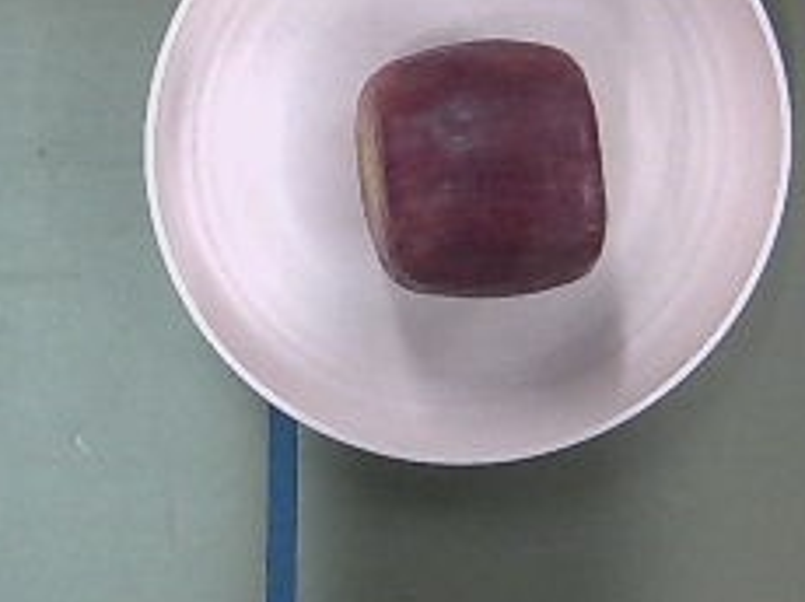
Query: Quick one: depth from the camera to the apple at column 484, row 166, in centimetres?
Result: 43.9 cm.
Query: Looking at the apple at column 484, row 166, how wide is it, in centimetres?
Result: 6.5 cm.
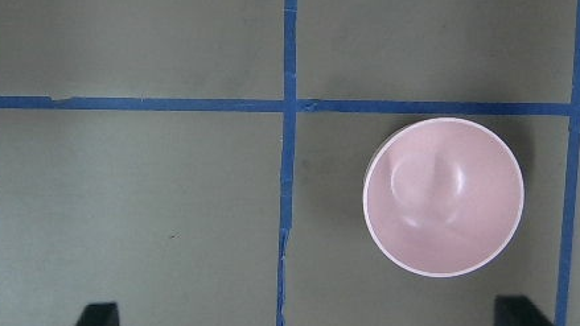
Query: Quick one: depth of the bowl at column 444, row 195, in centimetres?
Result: 50.0 cm.
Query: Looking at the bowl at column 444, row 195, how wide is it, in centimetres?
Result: 11.8 cm.
